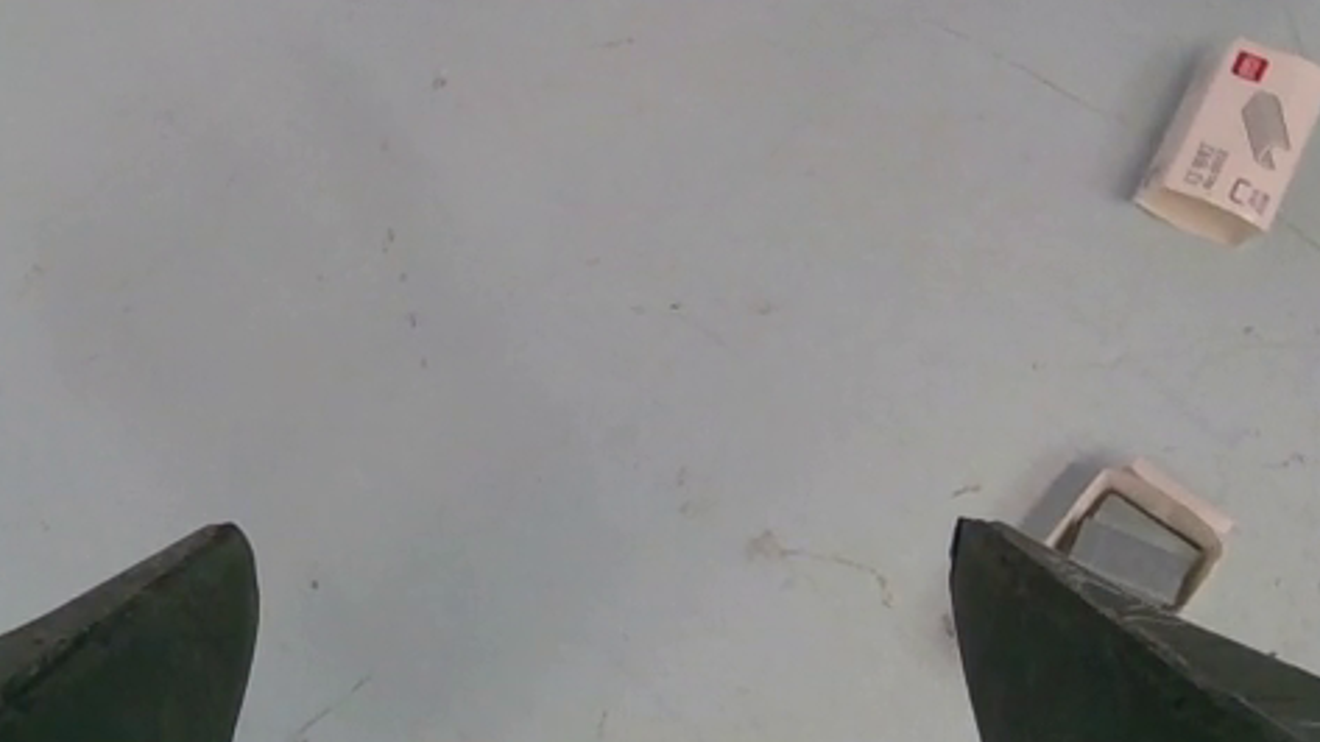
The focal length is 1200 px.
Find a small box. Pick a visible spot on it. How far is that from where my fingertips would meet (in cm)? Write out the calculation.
Where the fingertips would meet: pixel (602, 551), depth ~ 14.9 cm
Small box: pixel (1220, 174), depth ~ 32.3 cm
Forward = object depth - fingertip depth = 32.3 - 14.9 = 17.4 cm
Right of the fingertips ~ 16.5 cm
Down from the fingertips ~ -8.1 cm
Straight-line distance = sqrt(forward**2 + right**2 + down**2) = sqrt(17.4**2 + 16.5**2 + (-8.1)**2) = 25.3 cm
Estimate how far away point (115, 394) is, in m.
0.37
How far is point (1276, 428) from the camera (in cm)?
31.4
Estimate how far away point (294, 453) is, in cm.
35.5
